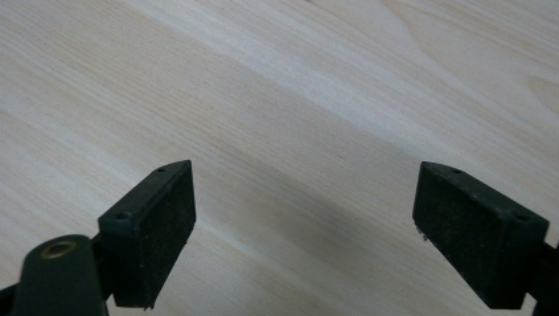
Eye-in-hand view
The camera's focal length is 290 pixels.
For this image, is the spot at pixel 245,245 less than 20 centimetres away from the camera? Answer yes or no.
yes
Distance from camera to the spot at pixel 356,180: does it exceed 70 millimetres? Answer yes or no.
yes
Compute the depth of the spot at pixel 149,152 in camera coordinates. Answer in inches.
about 5.7 inches
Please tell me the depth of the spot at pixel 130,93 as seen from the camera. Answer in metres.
about 0.149 metres
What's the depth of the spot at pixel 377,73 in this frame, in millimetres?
about 147 millimetres
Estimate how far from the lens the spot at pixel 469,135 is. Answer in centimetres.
about 14.1 centimetres
